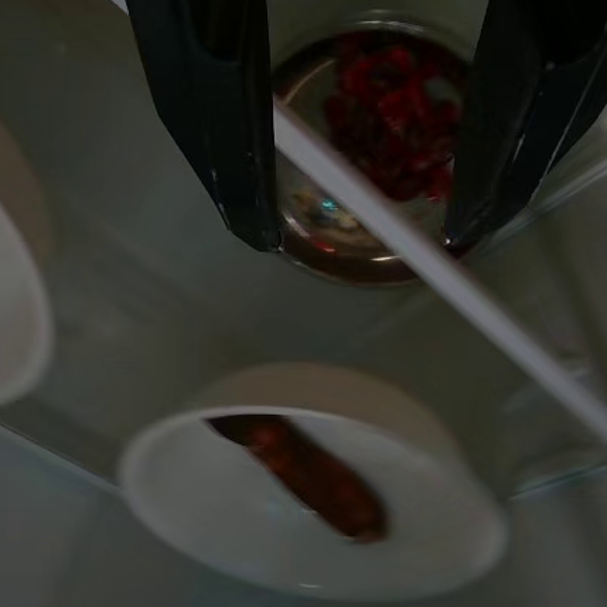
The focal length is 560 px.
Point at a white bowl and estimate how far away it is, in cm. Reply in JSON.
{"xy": [194, 486], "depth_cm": 25.9}
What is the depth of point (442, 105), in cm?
34.7
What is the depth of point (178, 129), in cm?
7.5
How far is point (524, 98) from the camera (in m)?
0.070
